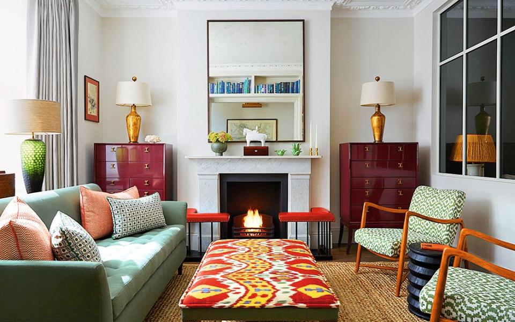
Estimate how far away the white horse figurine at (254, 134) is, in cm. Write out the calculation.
Opposite edges: (243, 135), (266, 135)
True span ≈ 27.7 cm
Span in pixels = 266 − 243 = 23 px
Focal length ≈ 380 px
Distance from the camera = focal length × true span / span in pixels = 380 × 27.7 / 23 = 457.7 cm
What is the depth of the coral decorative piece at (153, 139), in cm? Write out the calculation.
Opposite edges: (144, 139), (161, 140)
True span ≈ 20.0 cm
Span in pixels = √((161 − 144)² + (140 − 139)²) = 17 px
Distance from the camera = focal length × true span / span in pixels = 380 × 20.0 / 17 = 447.1 cm
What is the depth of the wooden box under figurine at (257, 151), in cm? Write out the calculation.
Opposite edges: (243, 150), (268, 150)
True span ≈ 30.0 cm
Span in pixels = 268 − 243 = 25 px
Distance from the camera = focal length × true span / span in pixels = 380 × 30.0 / 25 = 456.0 cm
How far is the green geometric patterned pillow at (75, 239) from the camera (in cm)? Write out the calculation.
Opposite edges: (51, 247), (97, 247)
True span ≈ 23.1 cm
Span in pixels = 97 − 51 = 46 px
Distance from the camera = focal length × true span / span in pixels = 380 × 23.1 / 46 = 190.8 cm
